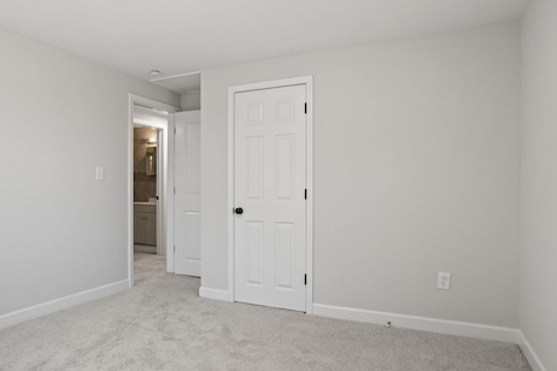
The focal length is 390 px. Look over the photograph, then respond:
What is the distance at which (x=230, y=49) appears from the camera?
3399 mm

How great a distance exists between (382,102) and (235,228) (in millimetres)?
1763

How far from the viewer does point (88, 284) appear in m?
3.64

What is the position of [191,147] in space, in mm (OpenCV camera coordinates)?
(-1093, -468, 4749)

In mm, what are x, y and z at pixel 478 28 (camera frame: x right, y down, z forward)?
(1460, -1157, 2986)

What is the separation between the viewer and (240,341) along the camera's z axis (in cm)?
276

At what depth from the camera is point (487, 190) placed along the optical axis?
296 cm

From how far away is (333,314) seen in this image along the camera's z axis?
3.38 m

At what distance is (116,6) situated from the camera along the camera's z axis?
8.36ft

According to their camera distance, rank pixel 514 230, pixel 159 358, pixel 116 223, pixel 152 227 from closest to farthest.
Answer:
pixel 159 358 < pixel 514 230 < pixel 116 223 < pixel 152 227

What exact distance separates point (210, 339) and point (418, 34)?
2.82 metres

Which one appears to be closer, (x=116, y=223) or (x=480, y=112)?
(x=480, y=112)

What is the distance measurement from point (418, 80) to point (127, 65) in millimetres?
2715

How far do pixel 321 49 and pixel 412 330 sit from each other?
245 cm

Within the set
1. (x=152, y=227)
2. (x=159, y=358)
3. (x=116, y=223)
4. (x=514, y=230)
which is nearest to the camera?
(x=159, y=358)

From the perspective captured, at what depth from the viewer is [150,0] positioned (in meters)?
2.48

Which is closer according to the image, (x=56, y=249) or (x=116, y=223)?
(x=56, y=249)

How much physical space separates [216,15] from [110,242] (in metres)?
2.50

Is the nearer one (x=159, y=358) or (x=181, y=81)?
(x=159, y=358)

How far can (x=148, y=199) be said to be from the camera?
714 centimetres

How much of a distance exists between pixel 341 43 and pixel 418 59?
63 centimetres

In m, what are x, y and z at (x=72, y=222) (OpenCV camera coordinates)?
(-1.92, 0.34, 3.49)

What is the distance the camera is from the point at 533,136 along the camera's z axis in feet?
8.36
